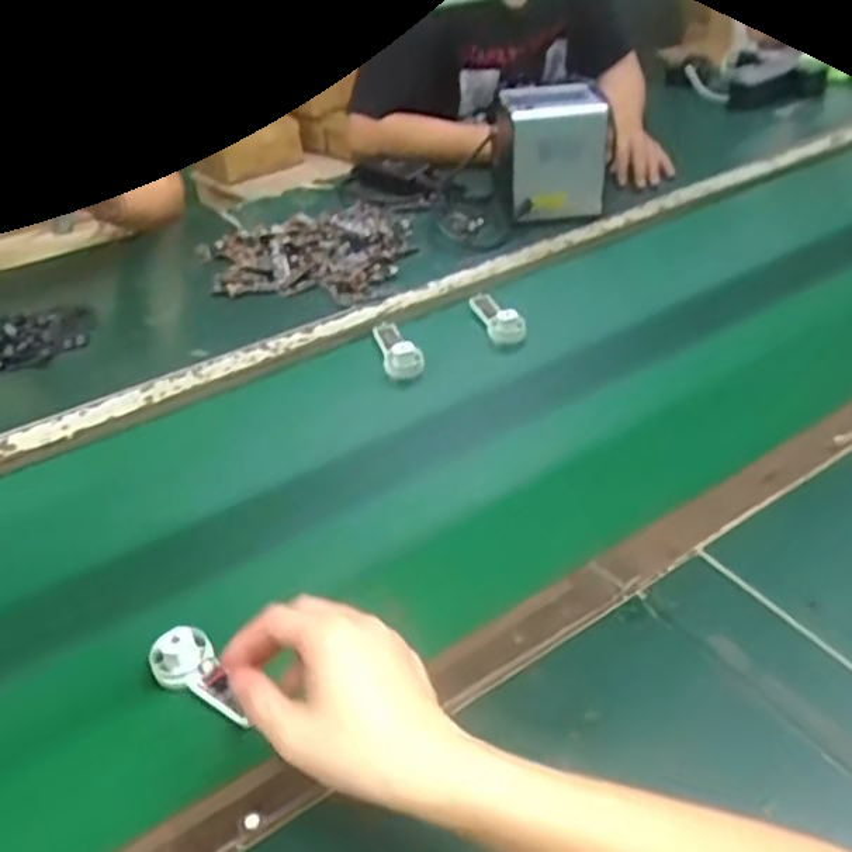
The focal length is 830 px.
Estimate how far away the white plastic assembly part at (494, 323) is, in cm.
90.2
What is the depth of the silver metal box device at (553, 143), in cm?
107.9
